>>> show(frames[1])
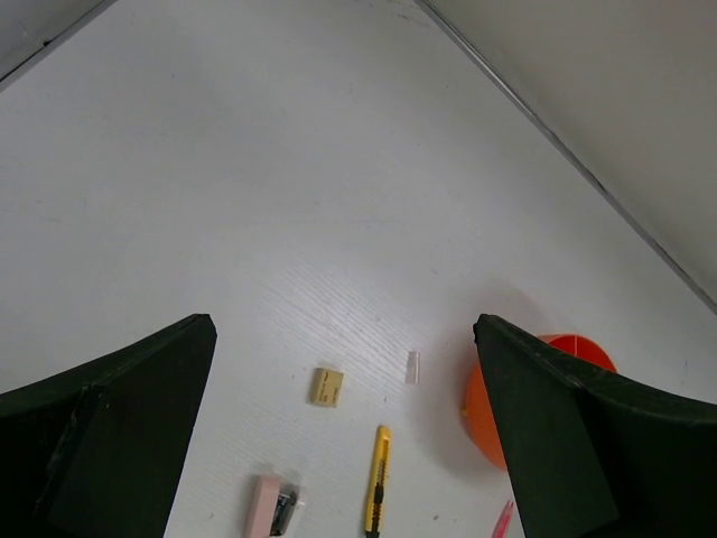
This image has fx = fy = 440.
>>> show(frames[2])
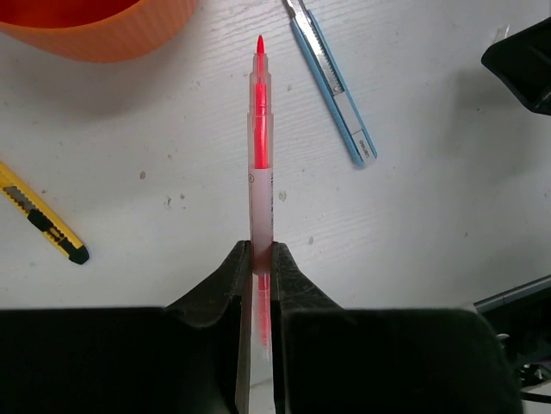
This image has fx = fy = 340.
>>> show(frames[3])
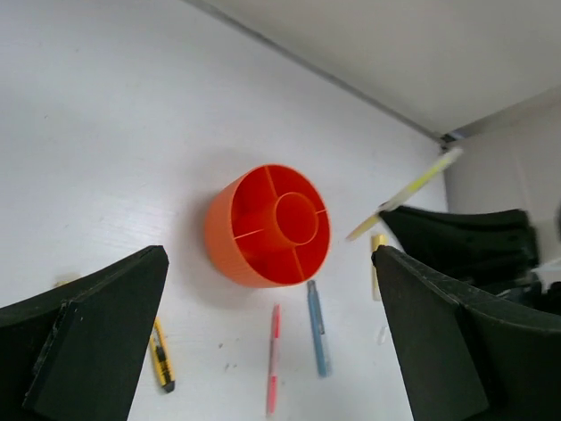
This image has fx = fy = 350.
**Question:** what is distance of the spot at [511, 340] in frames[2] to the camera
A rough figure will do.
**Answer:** 342 mm.

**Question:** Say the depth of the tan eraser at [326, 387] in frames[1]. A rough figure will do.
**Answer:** 400 mm.

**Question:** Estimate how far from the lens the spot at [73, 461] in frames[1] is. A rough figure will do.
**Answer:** 78 mm.

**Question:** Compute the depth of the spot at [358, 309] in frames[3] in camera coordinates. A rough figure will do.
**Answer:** 584 mm.

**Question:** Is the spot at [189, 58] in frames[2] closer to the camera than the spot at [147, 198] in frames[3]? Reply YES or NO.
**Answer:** YES.

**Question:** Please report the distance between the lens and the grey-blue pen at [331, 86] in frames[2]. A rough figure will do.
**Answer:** 257 mm.

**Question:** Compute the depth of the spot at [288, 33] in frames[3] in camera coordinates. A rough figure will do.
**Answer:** 614 mm.

